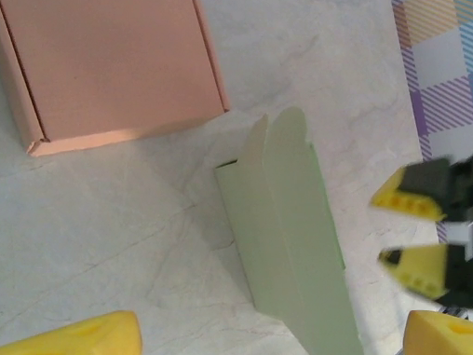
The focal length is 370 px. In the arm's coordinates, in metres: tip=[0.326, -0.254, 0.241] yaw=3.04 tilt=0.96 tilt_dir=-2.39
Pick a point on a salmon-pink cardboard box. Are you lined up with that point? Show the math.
Salmon-pink cardboard box: pixel (103, 64)
Where the gripper would land if it went straight down: (51, 294)
Offset right in the image ≈ 0.003 m
Offset up in the image ≈ 0.153 m
Image right, in the arm's axes = (cos(yaw), sin(yaw)) = (cos(3.04), sin(3.04)) = (-0.995, 0.101)
Image up, in the arm's axes = (-sin(yaw), cos(yaw)) = (-0.101, -0.995)
Move = offset right * image right + offset up * image up = 0.003 * (-0.995, 0.101) + 0.153 * (-0.101, -0.995) = (-0.018, -0.152) m
Goal = tip + move = (0.326, -0.254) + (-0.018, -0.152) = (0.308, -0.406) m
Length of the move = sqrt((-0.018)^2 + (-0.152)^2) = 0.153 m
Lined up (within 0.02 m)? 0.153 >= 0.02, so no
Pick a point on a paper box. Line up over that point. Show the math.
Paper box: pixel (273, 193)
Where the gripper would land if it went straight down: (51, 294)
Offset right in the image ≈ 0.108 m
Offset up in the image ≈ 0.069 m
Image right, in the arm's axes = (cos(yaw), sin(yaw)) = (cos(3.04), sin(3.04)) = (-0.995, 0.101)
Image up, in the arm's axes = (-sin(yaw), cos(yaw)) = (-0.101, -0.995)
Move = offset right * image right + offset up * image up = 0.108 * (-0.995, 0.101) + 0.069 * (-0.101, -0.995) = (-0.114, -0.058) m
Goal = tip + move = (0.326, -0.254) + (-0.114, -0.058) = (0.212, -0.312) m
Length of the move = sqrt((-0.114)^2 + (-0.058)^2) = 0.128 m
Already lined up (within 0.02 m)? 0.128 >= 0.02, so no
